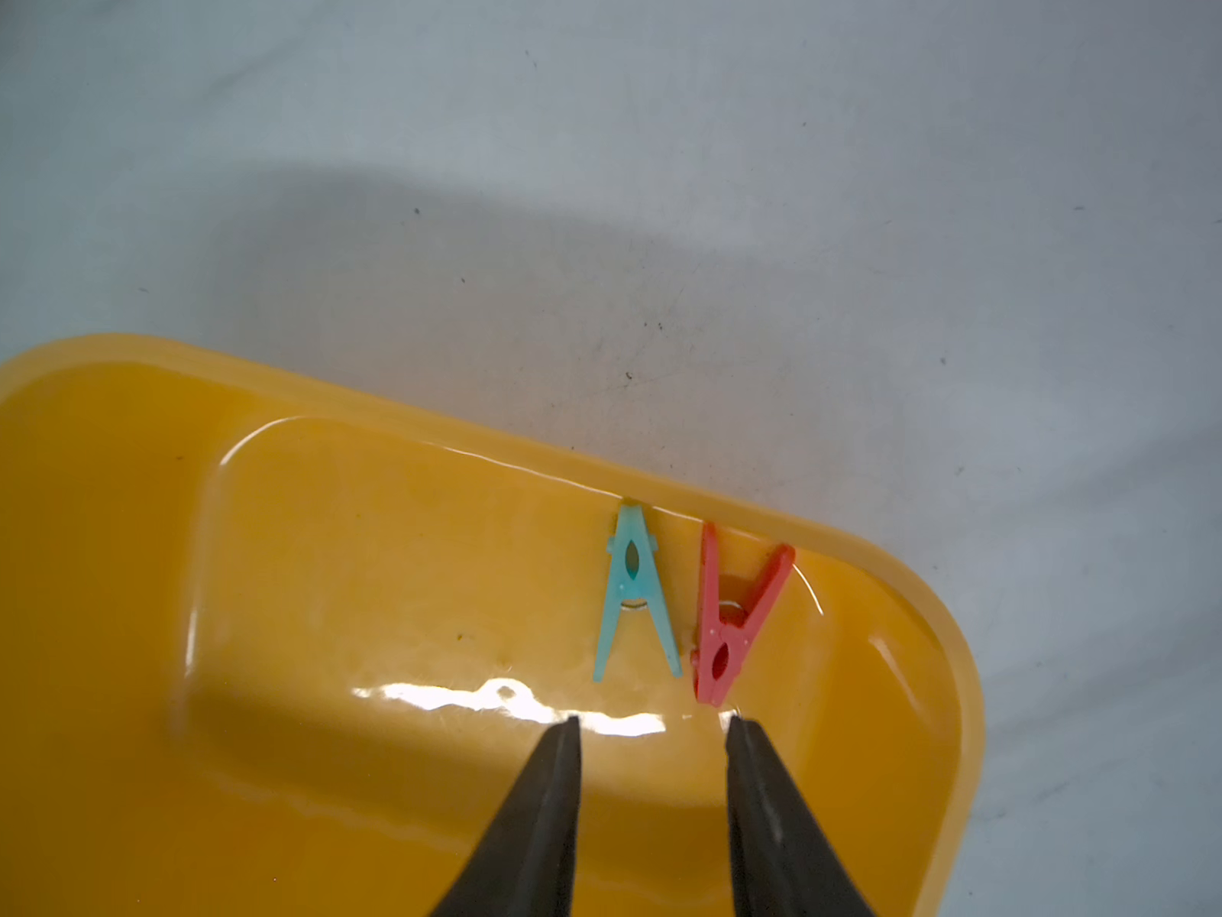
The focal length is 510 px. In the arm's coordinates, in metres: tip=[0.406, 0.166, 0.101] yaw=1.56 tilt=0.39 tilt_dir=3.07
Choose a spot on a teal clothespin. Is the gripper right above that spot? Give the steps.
Teal clothespin: at (639, 595)
Going straight down, the gripper lands at: (654, 604)
Error right in the image: about -0.005 m
Error up in the image: about 0.003 m
Image right, in the arm's axes = (cos(yaw), sin(yaw)) = (cos(1.56), sin(1.56)) = (0.011, 1.000)
Image up, in the arm's axes = (-sin(yaw), cos(yaw)) = (-1.000, 0.011)
Move = error right * image right + error up * image up = -0.005 * (0.011, 1.000) + 0.003 * (-1.000, 0.011) = (-0.003, -0.005) m
New position = tip + move = (0.406, 0.166) + (-0.003, -0.005) = (0.403, 0.161) m
Length of the move = sqrt((-0.003)^2 + (-0.005)^2) = 0.006 m
Lined up (within 0.02 m)? 0.006 < 0.02, so yes
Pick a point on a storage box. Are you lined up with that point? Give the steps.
Storage box: at (337, 595)
Going straight down, the gripper lands at: (654, 604)
Error right in the image: about -0.107 m
Error up in the image: about 0.001 m
Image right, in the arm's axes = (cos(yaw), sin(yaw)) = (cos(1.56), sin(1.56)) = (0.011, 1.000)
Image up, in the arm's axes = (-sin(yaw), cos(yaw)) = (-1.000, 0.011)
Move = error right * image right + error up * image up = -0.107 * (0.011, 1.000) + 0.001 * (-1.000, 0.011) = (-0.002, -0.107) m
New position = tip + move = (0.406, 0.166) + (-0.002, -0.107) = (0.404, 0.059) m
Length of the move = sqrt((-0.002)^2 + (-0.107)^2) = 0.107 m
Lined up (within 0.02 m)? 0.107 >= 0.02, so no
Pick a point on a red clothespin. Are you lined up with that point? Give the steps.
Red clothespin: at (732, 626)
Going straight down, the gripper lands at: (654, 604)
Error right in the image: about 0.025 m
Error up in the image: about -0.006 m
Image right, in the arm's axes = (cos(yaw), sin(yaw)) = (cos(1.56), sin(1.56)) = (0.011, 1.000)
Image up, in the arm's axes = (-sin(yaw), cos(yaw)) = (-1.000, 0.011)
Move = error right * image right + error up * image up = 0.025 * (0.011, 1.000) + (-0.006) * (-1.000, 0.011) = (0.006, 0.025) m
New position = tip + move = (0.406, 0.166) + (0.006, 0.025) = (0.412, 0.191) m
Length of the move = sqrt(0.006^2 + 0.025^2) = 0.026 m
Lined up (within 0.02 m)? 0.026 >= 0.02, so no
